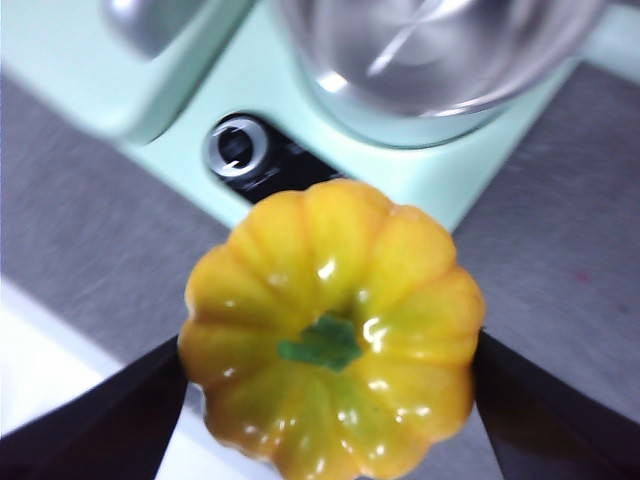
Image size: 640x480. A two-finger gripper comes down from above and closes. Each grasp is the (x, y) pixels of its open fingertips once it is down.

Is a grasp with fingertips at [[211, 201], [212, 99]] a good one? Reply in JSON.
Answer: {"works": false, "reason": "slips"}

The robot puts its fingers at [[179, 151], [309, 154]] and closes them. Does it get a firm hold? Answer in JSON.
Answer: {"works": true}

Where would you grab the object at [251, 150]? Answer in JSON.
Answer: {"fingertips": [[219, 192], [269, 110]]}

